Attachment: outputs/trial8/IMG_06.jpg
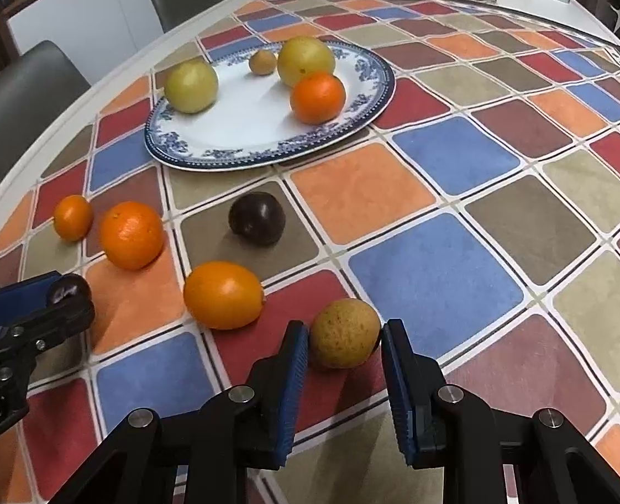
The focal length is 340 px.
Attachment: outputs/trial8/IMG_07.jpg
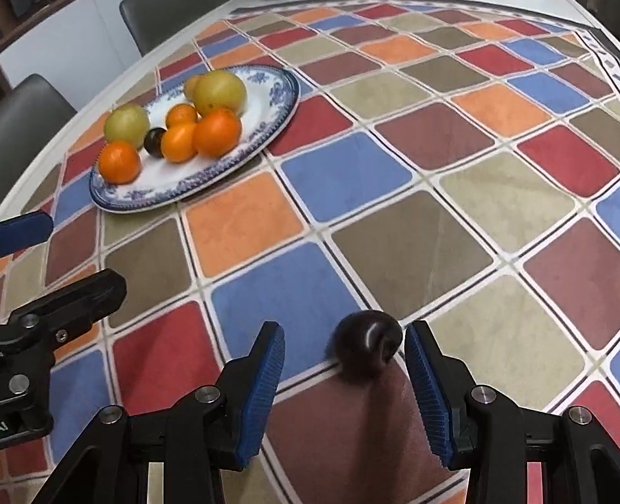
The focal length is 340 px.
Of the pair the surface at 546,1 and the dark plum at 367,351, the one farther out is the surface at 546,1.
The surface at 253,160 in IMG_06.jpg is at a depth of 20.6cm.
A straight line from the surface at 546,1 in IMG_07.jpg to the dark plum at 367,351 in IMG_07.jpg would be 77.9cm long.
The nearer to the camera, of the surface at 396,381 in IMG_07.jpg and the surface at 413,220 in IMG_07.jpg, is the surface at 396,381 in IMG_07.jpg.
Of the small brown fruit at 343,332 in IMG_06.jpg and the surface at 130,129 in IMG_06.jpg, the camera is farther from the surface at 130,129 in IMG_06.jpg.
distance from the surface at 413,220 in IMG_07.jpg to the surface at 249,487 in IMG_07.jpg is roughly 16.3cm
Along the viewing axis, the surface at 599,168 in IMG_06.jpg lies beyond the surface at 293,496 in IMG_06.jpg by 7.2cm.
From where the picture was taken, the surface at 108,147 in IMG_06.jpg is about 28.1cm away.
